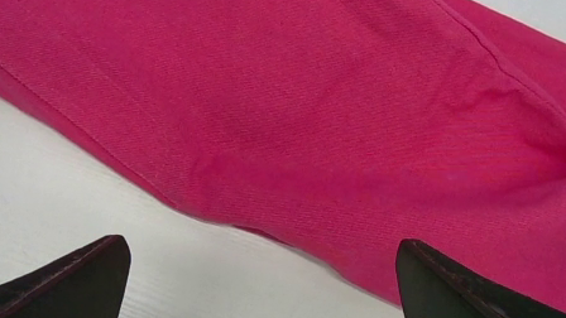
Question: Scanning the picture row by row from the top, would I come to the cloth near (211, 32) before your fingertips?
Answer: Yes.

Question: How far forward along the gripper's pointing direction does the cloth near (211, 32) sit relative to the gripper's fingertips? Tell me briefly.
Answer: Around 0.198 metres to go.

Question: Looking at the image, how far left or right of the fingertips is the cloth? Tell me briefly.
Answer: Probably 0.040 metres to the left.

